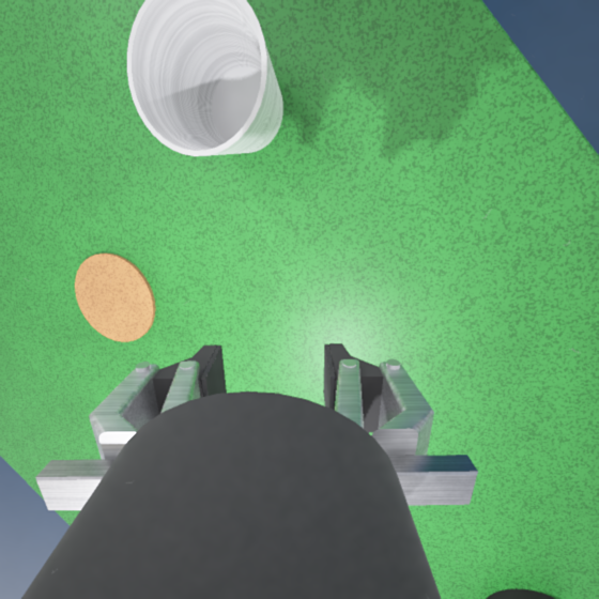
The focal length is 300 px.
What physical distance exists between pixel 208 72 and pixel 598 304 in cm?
34.0

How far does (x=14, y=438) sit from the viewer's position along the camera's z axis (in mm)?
453

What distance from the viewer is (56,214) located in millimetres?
321

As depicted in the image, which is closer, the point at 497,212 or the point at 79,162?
the point at 497,212

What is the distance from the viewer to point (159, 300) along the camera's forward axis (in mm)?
321

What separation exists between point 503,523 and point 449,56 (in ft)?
1.338

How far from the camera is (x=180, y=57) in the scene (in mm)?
207

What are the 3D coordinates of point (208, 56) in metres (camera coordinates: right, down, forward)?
(-0.065, -0.174, 0.218)

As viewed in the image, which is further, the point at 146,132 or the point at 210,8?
the point at 146,132

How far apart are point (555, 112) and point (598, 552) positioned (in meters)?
0.384

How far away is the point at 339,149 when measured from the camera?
0.786 ft

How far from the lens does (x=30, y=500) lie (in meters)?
1.646

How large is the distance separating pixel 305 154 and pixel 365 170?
50 mm

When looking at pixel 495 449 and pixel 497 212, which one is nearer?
pixel 497 212

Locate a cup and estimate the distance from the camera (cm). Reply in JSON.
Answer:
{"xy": [203, 76], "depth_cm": 23.0}

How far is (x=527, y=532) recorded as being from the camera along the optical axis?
295 mm

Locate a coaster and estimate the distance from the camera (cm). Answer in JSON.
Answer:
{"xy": [114, 296], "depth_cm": 32.8}

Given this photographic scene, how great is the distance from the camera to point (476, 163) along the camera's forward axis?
221 mm

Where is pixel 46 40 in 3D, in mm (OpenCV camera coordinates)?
(-225, -230, 271)
